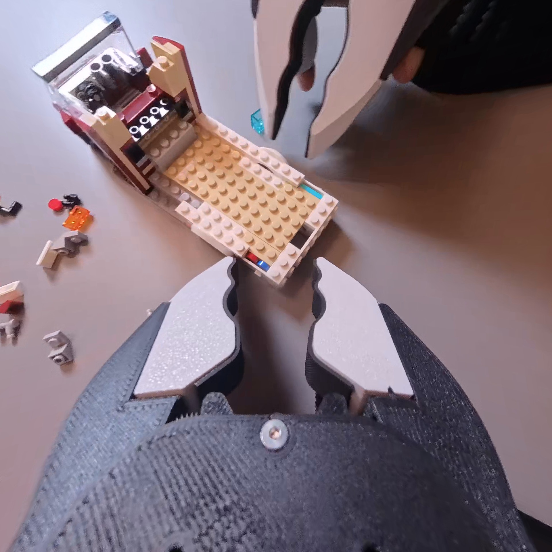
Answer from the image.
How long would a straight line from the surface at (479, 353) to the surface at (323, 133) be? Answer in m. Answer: 0.164
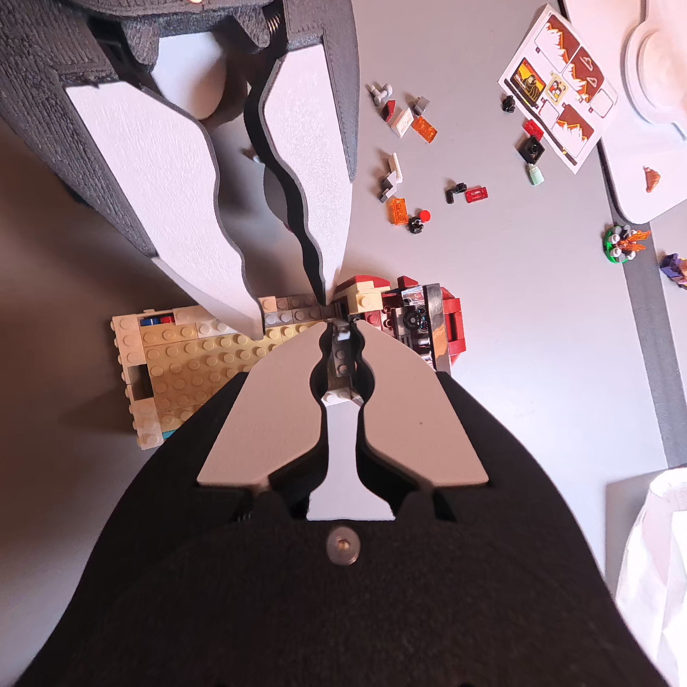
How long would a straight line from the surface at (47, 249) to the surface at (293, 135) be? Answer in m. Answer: 0.137
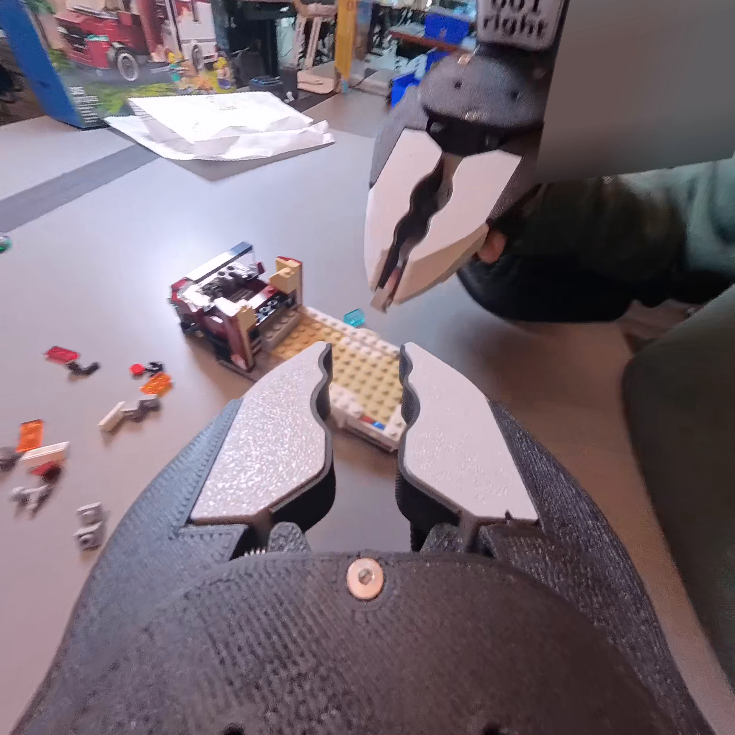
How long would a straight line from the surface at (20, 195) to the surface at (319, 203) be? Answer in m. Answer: 0.293
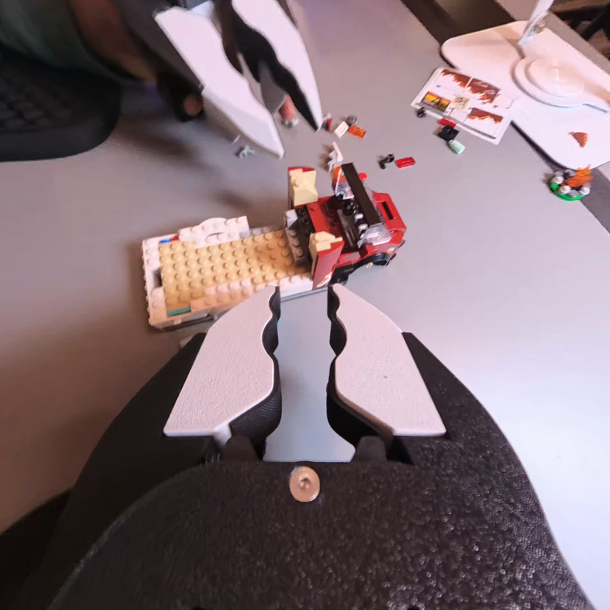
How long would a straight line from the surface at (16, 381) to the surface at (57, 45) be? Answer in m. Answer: 0.271
